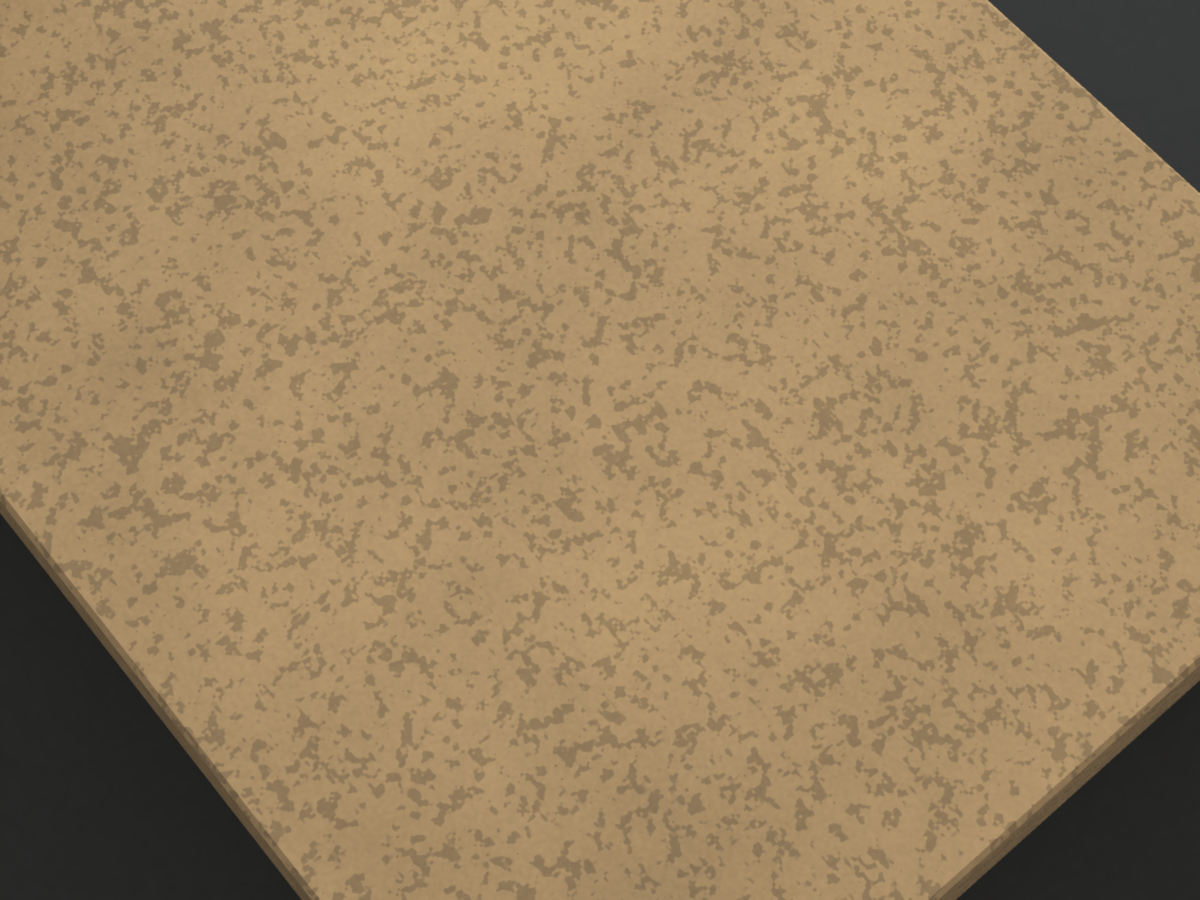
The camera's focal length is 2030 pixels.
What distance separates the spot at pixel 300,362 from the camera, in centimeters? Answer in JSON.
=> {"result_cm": 29.0}
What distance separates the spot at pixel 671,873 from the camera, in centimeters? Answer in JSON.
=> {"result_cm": 26.1}
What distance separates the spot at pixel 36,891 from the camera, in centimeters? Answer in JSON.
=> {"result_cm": 31.1}
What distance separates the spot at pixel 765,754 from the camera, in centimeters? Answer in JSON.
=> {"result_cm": 26.8}
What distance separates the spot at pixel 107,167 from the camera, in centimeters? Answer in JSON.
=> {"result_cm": 30.3}
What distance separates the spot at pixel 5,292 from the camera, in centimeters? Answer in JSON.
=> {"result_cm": 29.4}
